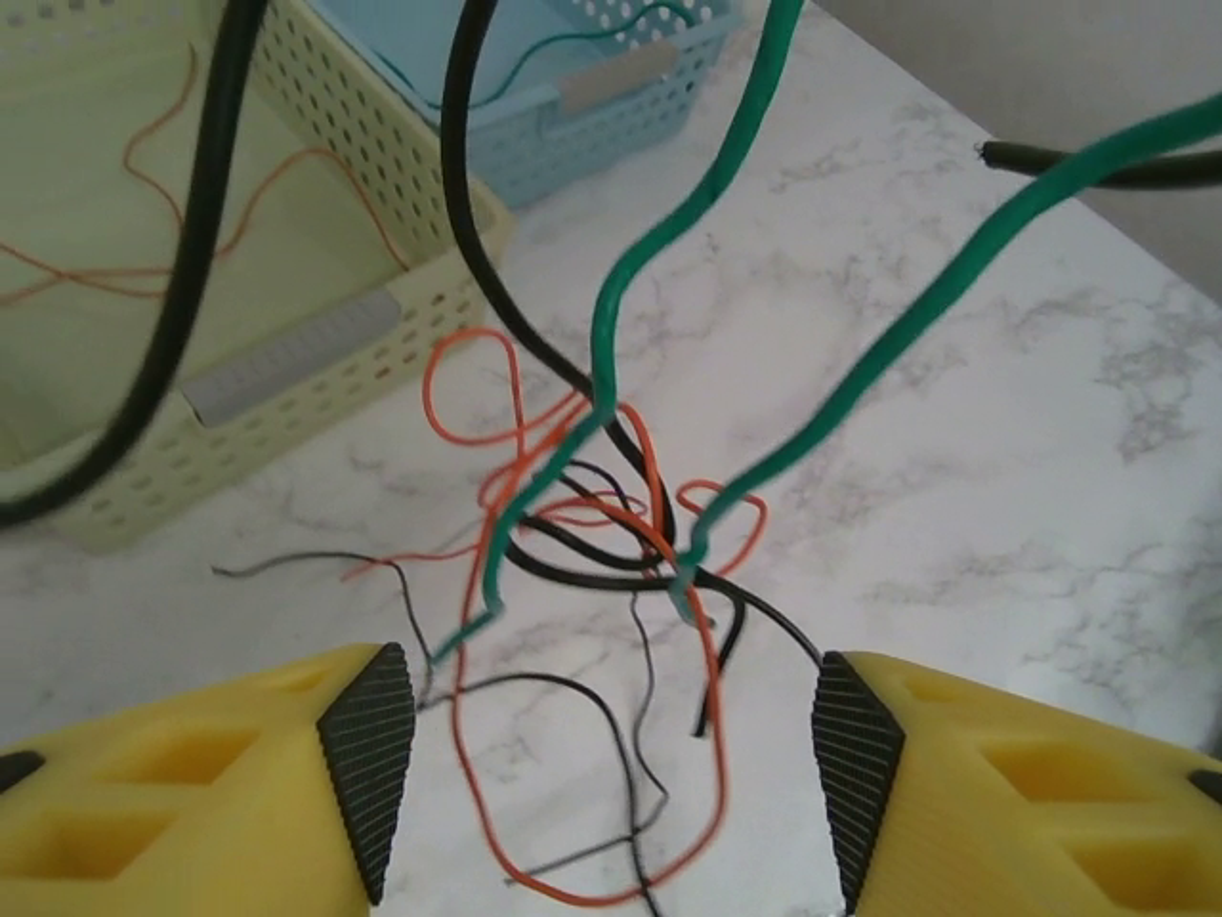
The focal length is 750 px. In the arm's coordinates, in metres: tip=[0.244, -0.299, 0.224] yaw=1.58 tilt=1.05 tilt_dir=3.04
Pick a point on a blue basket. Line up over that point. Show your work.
Blue basket: at (587, 104)
Spot straight below the gripper: (506, 819)
Offset right in the image ~ 0.006 m
Offset up in the image ~ 0.312 m
Image right, in the arm's axes = (cos(yaw), sin(yaw)) = (cos(1.58), sin(1.58)) = (-0.009, 1.000)
Image up, in the arm's axes = (-sin(yaw), cos(yaw)) = (-1.000, -0.009)
Move = offset right * image right + offset up * image up = 0.006 * (-0.009, 1.000) + 0.312 * (-1.000, -0.009) = (-0.312, 0.003) m
Target = tip + move = (0.244, -0.299) + (-0.312, 0.003) = (-0.068, -0.296) m
Length of the move = sqrt((-0.312)**2 + 0.003**2) = 0.312 m
Lined up before the move (within 0.02 m)? 0.312 >= 0.02, so no
